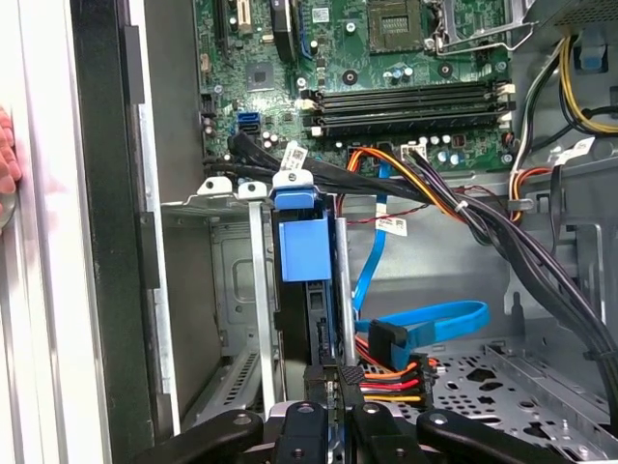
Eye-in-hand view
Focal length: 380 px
Camera distance of the metal drive cage at (217,198)?
Answer:
~17.8 centimetres
What depth does the camera see the disk at (300,243) at?
Answer:
~16.7 centimetres
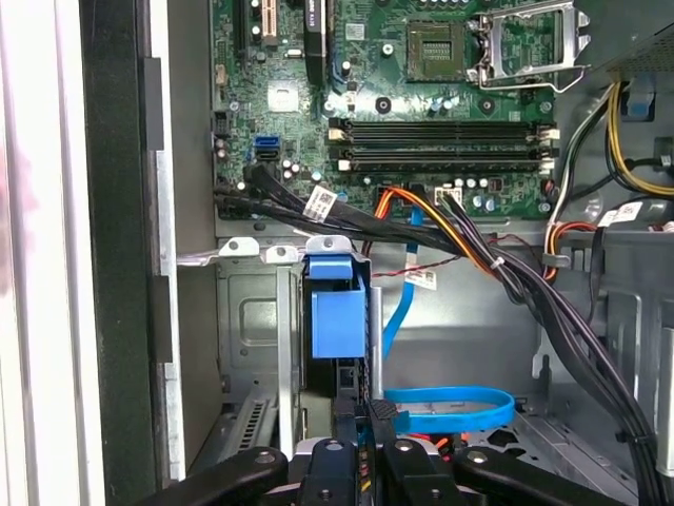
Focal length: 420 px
Camera distance of the blue-bracketed silver disk at (339,317)?
Answer:
~16.4 centimetres
What depth does the camera see the grey metal drive cage at (253,317) at?
Answer:
~31.7 centimetres
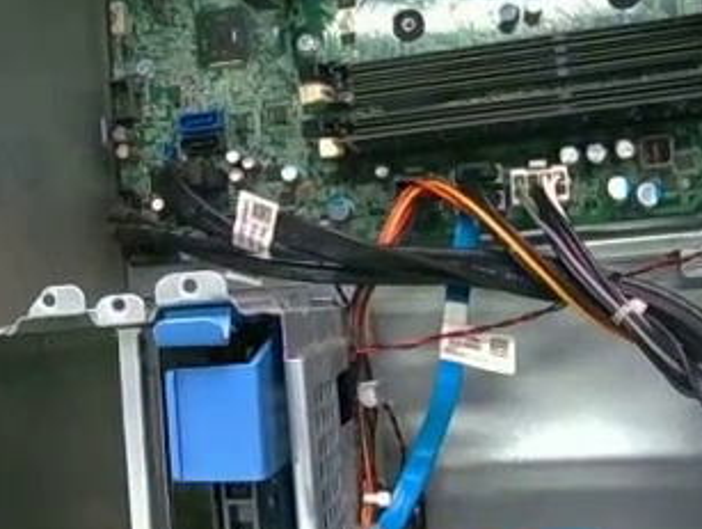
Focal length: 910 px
Camera distance of the spot at pixel (691,507)?
Answer:
~34.0 centimetres
What depth does the camera see the spot at pixel (234,67) at?
Answer:
~35.3 centimetres
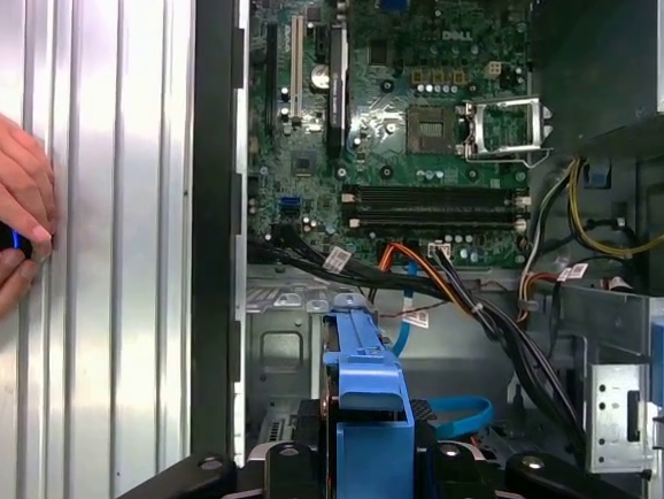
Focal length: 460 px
Camera distance of the ribbed metal table at (105,194)?
Answer:
~40.1 centimetres
What depth does the camera see the disk at (369,384) at?
Answer:
~12.5 centimetres
